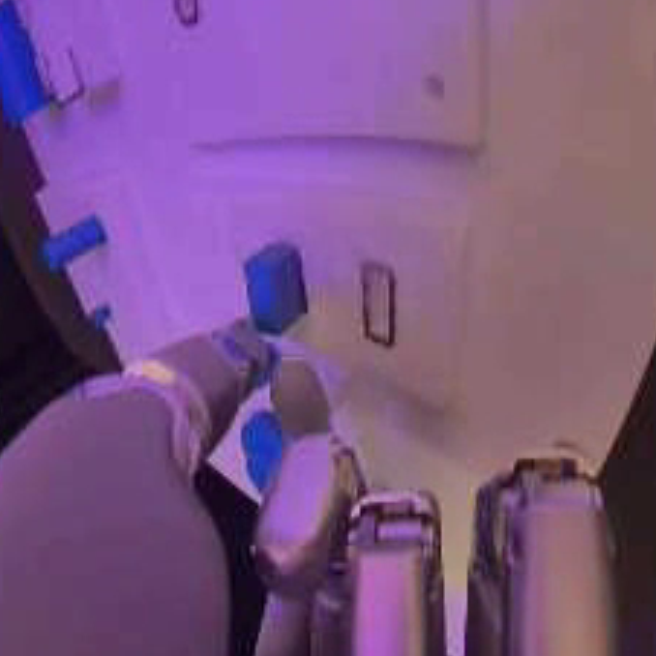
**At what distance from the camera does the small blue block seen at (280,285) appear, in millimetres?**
Estimated at 142 mm.

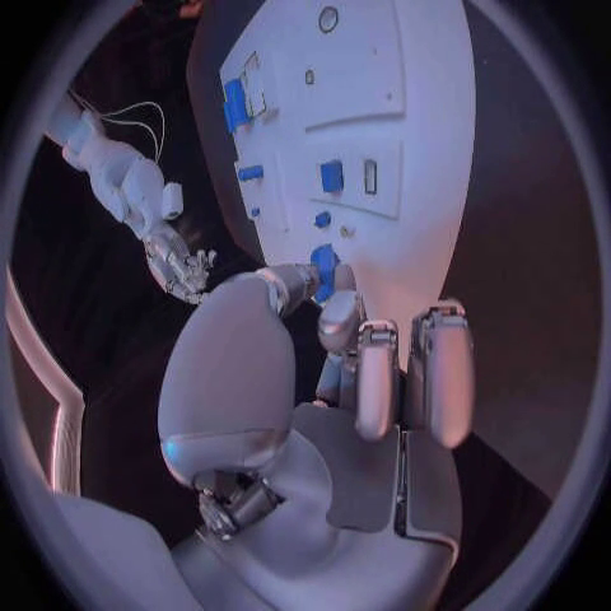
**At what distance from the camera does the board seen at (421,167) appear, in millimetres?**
Estimated at 98 mm.

